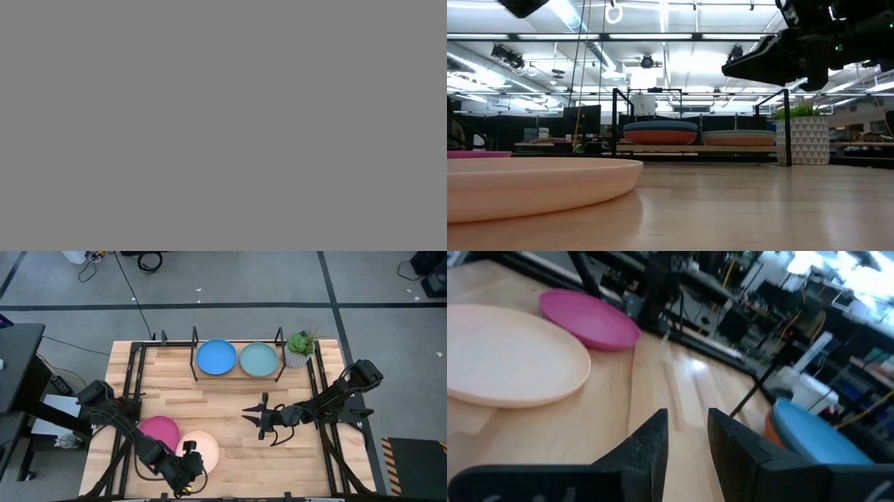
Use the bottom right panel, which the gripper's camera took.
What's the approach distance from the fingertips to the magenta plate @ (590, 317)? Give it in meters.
Projected onto the approach axis, the distance from the fingertips to the magenta plate @ (590, 317) comes to 0.389 meters.
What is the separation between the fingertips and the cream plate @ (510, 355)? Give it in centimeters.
Right now, the cream plate @ (510, 355) is 27.1 centimeters from the gripper tips.
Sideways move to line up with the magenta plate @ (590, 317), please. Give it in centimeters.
The side offset from the fingertips to the magenta plate @ (590, 317) works out to 17.5 centimeters to the left.
